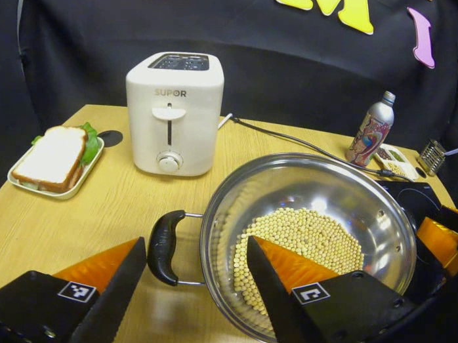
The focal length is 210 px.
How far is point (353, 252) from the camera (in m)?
0.194
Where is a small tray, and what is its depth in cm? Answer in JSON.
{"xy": [69, 194], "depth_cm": 22.7}
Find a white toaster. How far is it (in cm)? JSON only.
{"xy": [176, 80], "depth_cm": 21.1}
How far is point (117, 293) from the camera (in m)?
0.081
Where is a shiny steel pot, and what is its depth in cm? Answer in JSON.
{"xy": [296, 181], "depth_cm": 26.0}
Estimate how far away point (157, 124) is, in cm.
23.6
